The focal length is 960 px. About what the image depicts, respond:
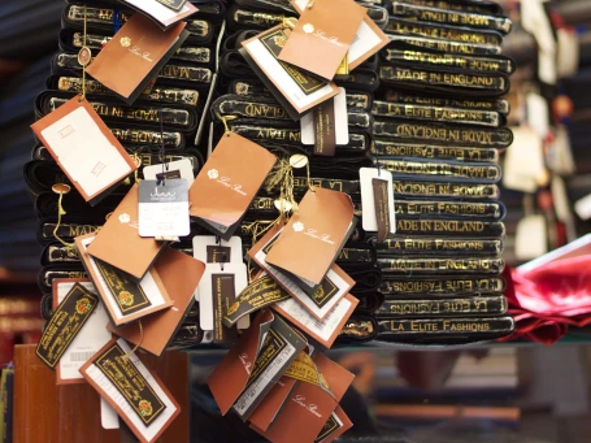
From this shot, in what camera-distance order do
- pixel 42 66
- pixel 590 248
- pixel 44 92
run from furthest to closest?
pixel 42 66, pixel 590 248, pixel 44 92

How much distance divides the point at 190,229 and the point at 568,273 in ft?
2.48

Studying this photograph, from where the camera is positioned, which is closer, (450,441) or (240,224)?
(240,224)

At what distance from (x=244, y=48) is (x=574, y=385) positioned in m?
0.76

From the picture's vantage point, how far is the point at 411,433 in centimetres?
145

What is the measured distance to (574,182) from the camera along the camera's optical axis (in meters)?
2.63

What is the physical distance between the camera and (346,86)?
51.2 inches

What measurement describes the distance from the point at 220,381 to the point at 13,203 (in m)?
1.50

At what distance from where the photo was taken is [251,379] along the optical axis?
46.2 inches

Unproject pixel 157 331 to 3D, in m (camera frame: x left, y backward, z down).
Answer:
(0.16, -1.11, 0.13)

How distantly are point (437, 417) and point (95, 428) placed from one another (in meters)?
0.57

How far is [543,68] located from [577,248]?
2.22ft

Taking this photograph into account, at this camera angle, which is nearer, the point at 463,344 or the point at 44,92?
the point at 44,92

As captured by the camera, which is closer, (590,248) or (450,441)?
(450,441)

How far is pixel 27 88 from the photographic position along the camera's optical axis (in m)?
2.49

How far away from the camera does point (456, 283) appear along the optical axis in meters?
1.37

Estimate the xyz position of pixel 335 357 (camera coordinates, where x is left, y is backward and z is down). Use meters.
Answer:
(-0.05, -1.32, 0.19)

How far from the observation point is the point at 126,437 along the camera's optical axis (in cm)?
113

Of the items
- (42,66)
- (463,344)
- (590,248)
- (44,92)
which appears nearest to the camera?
(44,92)

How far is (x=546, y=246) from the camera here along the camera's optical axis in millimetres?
2508

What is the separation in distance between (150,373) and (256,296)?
15cm

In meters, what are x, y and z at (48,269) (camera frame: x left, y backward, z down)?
(0.29, -1.15, 0.06)

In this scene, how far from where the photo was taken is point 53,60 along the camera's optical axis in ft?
3.92
